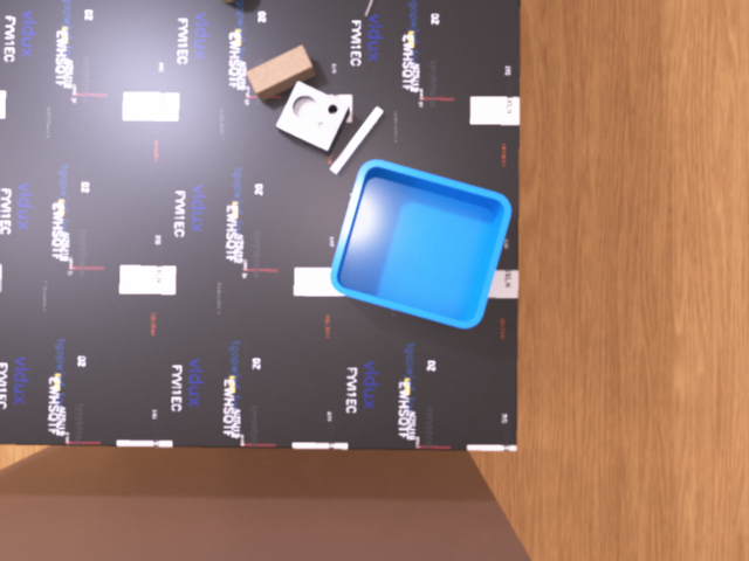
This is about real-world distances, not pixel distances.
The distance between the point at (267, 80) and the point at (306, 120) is 66 millimetres.
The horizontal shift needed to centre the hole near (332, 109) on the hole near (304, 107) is 33 millimetres.
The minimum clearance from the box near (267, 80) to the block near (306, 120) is 8 millimetres.
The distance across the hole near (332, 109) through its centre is 12 millimetres.
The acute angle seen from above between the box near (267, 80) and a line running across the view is 26 deg.
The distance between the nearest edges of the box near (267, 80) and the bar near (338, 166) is 84 millimetres.
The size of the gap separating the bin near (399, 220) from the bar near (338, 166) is 28 millimetres.
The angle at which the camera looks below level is 89 deg.
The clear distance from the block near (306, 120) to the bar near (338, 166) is 11 millimetres.
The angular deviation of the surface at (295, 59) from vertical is 90 deg.
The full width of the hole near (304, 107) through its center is 29 millimetres.
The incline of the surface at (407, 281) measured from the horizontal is 0 deg.
